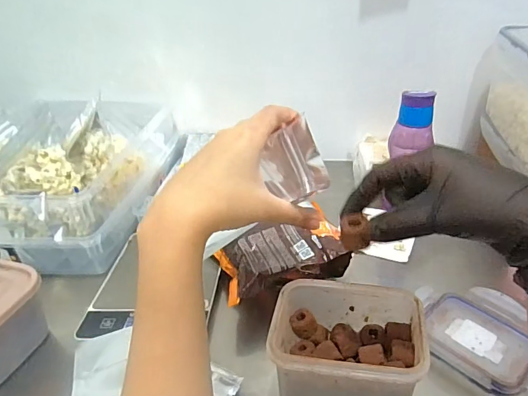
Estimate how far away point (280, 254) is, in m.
0.475
